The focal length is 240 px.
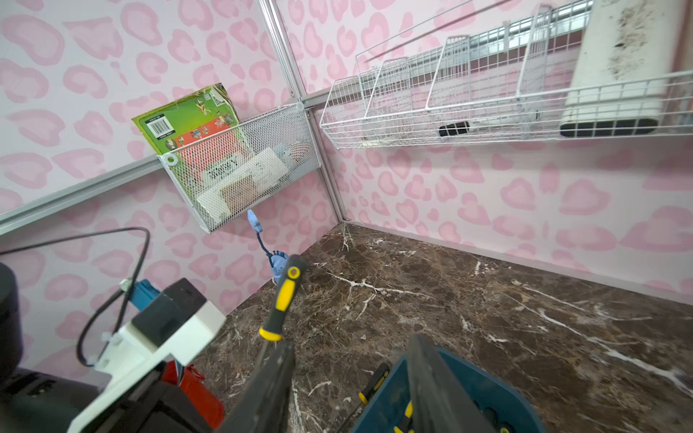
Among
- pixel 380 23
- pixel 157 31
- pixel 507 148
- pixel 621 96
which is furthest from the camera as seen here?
pixel 157 31

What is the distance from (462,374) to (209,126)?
0.644m

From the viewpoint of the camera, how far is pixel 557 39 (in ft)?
1.056

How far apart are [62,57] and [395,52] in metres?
0.626

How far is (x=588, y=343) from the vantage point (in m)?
0.340

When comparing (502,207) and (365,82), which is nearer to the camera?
(502,207)

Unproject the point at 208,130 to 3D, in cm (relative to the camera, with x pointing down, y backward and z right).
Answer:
(-18.3, -55.0, -30.8)

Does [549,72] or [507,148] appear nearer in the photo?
[549,72]

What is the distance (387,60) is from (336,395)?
1.941 ft

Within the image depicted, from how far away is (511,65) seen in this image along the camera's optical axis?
376mm

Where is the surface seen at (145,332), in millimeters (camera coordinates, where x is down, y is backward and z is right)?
(69, -155, -127)

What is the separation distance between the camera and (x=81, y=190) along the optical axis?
459 millimetres

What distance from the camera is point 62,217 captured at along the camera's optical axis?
470mm

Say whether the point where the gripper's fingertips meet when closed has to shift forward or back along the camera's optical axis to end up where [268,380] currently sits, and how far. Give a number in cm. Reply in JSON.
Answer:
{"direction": "back", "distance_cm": 1.9}

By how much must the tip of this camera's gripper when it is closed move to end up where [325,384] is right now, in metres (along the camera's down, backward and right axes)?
(0.214, -0.317, -0.037)

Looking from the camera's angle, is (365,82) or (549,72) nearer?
(549,72)

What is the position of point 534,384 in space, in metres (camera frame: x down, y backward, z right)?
(0.208, -0.322, 0.254)

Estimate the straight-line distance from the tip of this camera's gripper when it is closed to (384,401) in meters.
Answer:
0.285

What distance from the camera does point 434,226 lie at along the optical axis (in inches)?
25.27

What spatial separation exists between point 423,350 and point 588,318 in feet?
1.485

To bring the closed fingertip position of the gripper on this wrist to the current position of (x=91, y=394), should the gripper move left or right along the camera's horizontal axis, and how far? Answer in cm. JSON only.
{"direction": "left", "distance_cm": 18.4}

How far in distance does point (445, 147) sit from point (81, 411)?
595mm

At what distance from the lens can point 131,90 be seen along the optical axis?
1.673ft

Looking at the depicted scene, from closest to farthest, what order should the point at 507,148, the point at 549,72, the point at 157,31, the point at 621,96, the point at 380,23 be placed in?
1. the point at 621,96
2. the point at 549,72
3. the point at 507,148
4. the point at 380,23
5. the point at 157,31

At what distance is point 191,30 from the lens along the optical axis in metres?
0.560

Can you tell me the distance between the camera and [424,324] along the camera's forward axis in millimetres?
445

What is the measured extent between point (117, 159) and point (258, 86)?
370 mm
